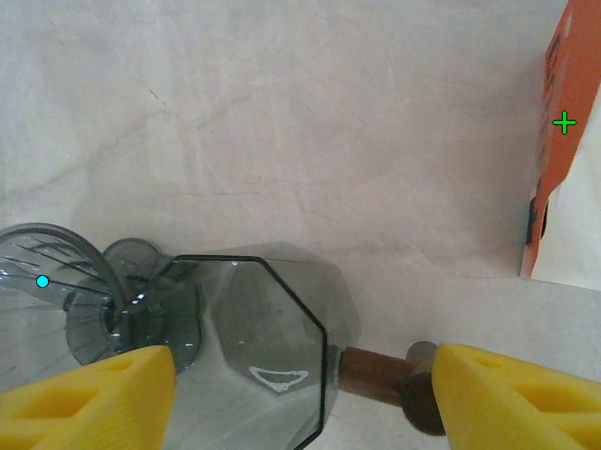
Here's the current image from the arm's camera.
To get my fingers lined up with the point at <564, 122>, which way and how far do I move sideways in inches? 3.7 in to the right
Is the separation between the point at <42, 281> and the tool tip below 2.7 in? no
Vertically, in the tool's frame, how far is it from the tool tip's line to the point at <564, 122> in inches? 1.9 in up
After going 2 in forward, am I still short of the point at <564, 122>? yes
